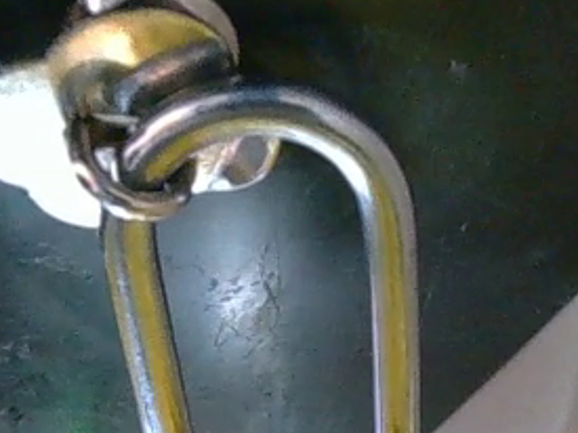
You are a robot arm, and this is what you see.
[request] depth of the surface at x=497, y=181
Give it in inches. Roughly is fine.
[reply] roughly 3 inches
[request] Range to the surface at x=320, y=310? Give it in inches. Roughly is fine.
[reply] roughly 4 inches
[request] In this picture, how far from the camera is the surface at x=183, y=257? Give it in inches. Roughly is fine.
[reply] roughly 3 inches
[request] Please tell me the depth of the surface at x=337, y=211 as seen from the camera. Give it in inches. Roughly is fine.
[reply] roughly 3 inches
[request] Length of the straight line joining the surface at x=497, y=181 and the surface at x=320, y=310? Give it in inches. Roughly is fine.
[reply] roughly 1 inch
